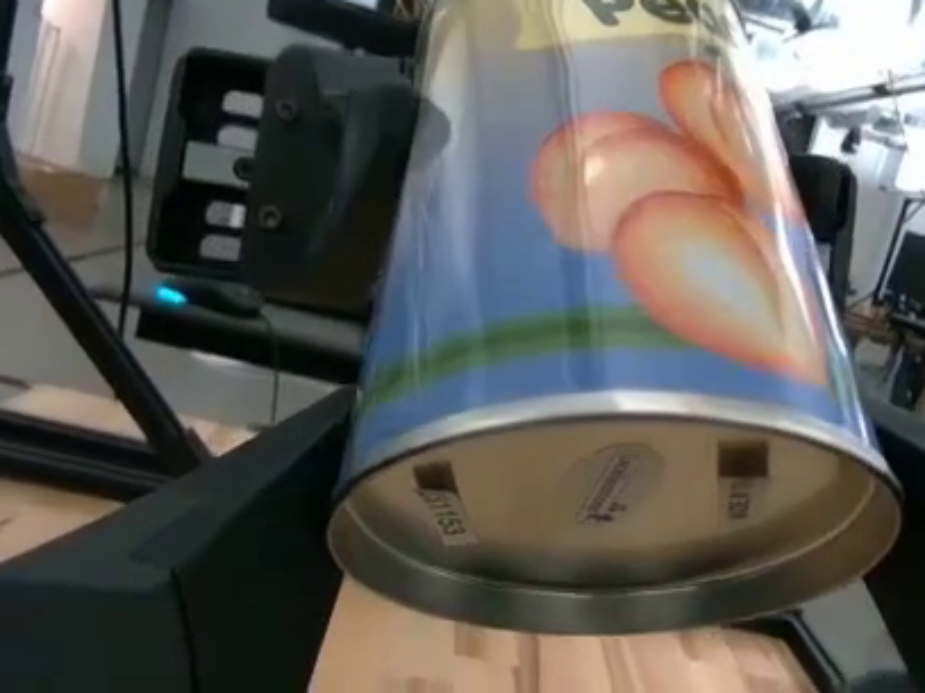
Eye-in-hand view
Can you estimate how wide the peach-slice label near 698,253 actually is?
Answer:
25 mm
